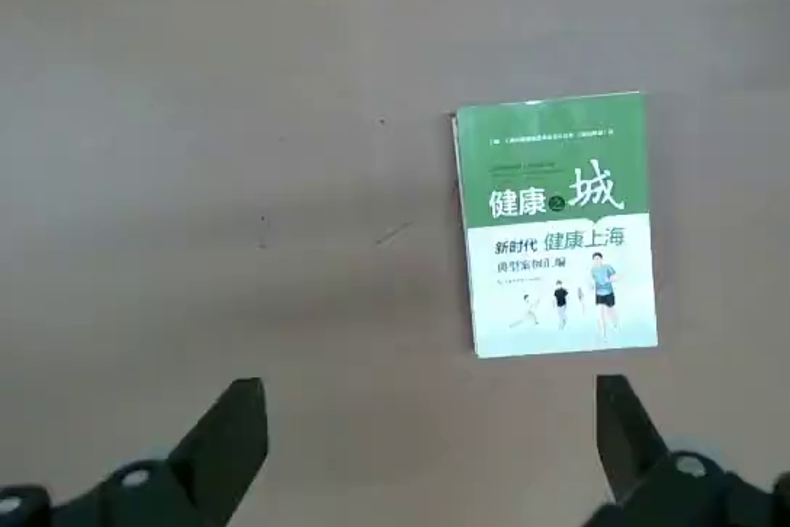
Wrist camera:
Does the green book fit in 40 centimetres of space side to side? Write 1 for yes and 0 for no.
1
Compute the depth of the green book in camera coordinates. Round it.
about 53 centimetres
